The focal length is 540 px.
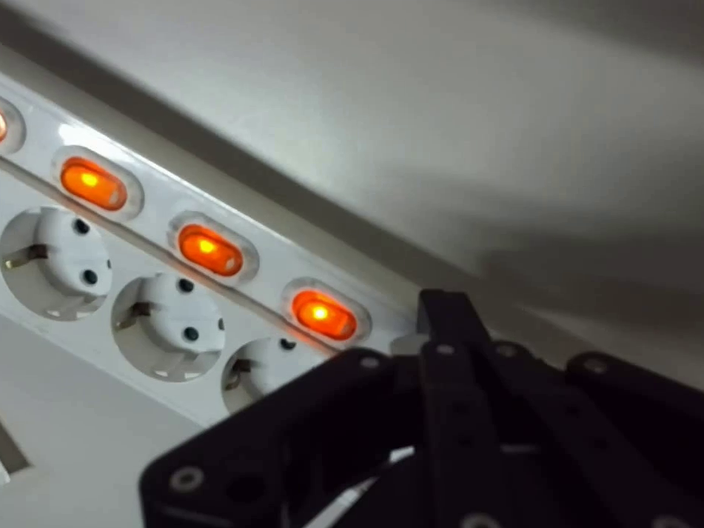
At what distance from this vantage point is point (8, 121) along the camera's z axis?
0.170 meters

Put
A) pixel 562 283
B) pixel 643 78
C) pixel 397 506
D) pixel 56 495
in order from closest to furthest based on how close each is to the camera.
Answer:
pixel 397 506, pixel 643 78, pixel 562 283, pixel 56 495

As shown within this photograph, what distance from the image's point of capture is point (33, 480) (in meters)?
0.257

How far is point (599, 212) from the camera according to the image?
0.621 ft

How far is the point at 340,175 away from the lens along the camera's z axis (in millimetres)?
195

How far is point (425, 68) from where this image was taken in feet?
0.598

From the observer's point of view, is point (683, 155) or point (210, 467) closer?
point (210, 467)

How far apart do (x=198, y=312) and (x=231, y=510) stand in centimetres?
11.8

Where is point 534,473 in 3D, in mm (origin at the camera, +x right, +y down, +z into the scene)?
(30, 35, 91)

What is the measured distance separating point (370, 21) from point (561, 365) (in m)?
0.142

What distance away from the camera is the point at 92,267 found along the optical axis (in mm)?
197

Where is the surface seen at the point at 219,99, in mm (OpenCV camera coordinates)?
(-47, -58, 192)

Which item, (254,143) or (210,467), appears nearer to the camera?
(210,467)

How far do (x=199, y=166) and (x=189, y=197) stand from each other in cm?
1.3

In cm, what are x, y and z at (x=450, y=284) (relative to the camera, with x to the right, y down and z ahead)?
(3.7, 0.8, 20.3)

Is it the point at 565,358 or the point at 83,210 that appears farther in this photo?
the point at 565,358

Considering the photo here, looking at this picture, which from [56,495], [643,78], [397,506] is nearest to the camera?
[397,506]

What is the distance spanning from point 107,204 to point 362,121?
8.9 cm

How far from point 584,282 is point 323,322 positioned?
96 millimetres

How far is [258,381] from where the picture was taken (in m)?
0.205

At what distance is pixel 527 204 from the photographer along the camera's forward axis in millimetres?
191

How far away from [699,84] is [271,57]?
14.0cm

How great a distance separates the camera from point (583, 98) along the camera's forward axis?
18.0 centimetres
